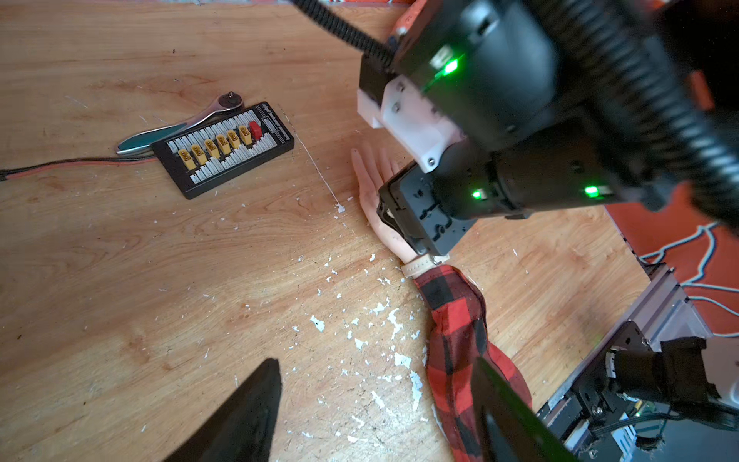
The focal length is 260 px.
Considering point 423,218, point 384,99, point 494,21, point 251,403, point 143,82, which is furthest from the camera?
point 143,82

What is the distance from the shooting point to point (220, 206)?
30.8cm

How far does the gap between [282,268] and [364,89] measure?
0.22m

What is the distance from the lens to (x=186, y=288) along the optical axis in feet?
0.89

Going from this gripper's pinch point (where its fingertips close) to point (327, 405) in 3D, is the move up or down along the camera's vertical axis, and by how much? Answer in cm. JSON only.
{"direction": "down", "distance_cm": 13.2}

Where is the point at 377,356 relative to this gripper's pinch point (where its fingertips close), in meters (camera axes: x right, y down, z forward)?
(0.004, 0.098, 0.214)

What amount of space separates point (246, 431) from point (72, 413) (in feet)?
0.90

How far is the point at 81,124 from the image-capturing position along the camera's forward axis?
0.29 meters

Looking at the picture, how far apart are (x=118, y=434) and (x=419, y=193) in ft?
1.05

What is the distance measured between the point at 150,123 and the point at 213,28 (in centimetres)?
18.2

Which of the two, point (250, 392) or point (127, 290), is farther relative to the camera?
point (127, 290)

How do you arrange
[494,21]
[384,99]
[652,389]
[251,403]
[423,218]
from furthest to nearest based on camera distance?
1. [652,389]
2. [423,218]
3. [384,99]
4. [494,21]
5. [251,403]

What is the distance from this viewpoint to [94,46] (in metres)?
0.33

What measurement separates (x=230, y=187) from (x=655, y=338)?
748 millimetres

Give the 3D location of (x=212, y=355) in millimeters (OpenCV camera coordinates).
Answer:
(-162, 124, 259)

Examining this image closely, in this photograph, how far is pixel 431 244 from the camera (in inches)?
8.37

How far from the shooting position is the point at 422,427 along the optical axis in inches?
11.76

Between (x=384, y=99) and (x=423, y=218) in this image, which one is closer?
(x=384, y=99)

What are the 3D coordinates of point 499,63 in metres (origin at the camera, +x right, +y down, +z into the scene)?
(0.050, -0.059, 0.103)

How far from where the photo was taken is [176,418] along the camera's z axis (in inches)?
9.26

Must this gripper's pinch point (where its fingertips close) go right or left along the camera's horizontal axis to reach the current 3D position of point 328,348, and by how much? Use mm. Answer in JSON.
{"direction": "left", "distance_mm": 52}

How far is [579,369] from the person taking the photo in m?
0.40

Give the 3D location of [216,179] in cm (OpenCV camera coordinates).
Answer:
(-18.5, -4.8, 30.2)

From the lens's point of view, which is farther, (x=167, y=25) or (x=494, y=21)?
(x=167, y=25)

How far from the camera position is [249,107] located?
0.34m

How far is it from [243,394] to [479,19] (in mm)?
141

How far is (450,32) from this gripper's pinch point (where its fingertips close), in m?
0.12
